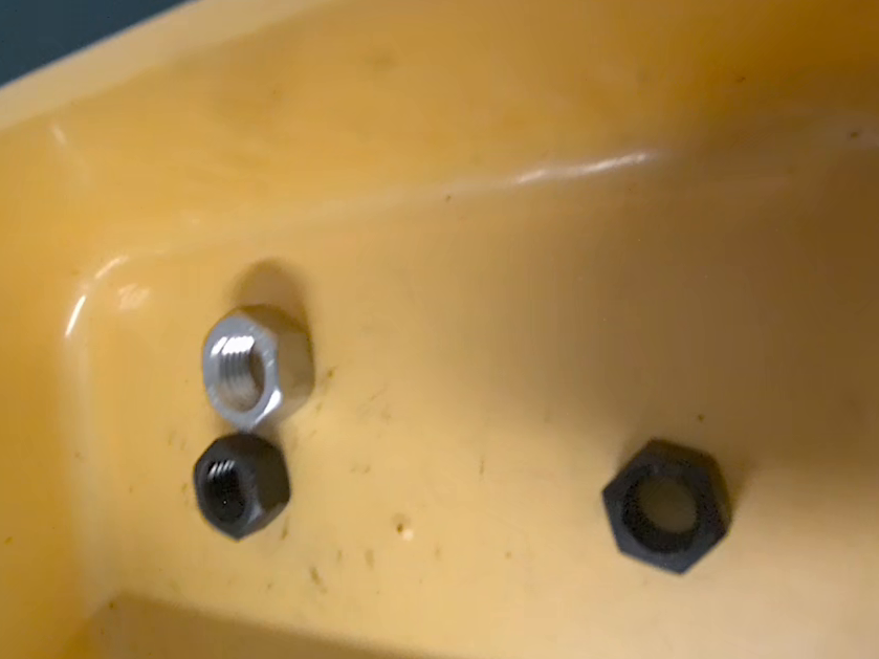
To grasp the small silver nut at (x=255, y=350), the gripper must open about 2.6 cm.
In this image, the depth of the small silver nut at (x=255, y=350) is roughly 15.6 cm.
